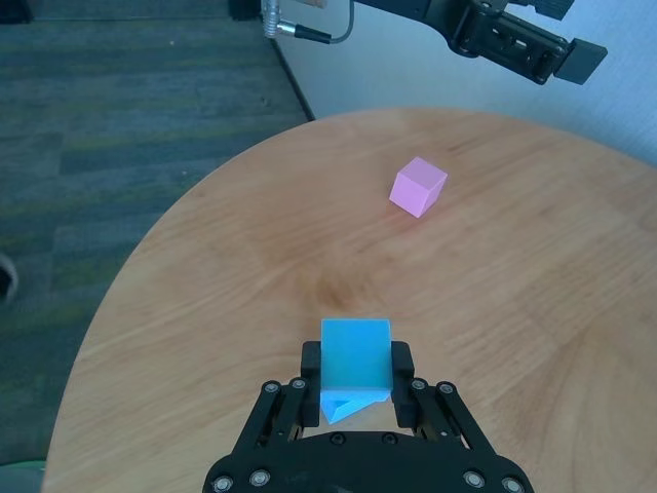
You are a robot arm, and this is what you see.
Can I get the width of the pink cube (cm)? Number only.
3.8
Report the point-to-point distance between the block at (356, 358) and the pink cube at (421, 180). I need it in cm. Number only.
18.7
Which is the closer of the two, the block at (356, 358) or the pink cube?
block
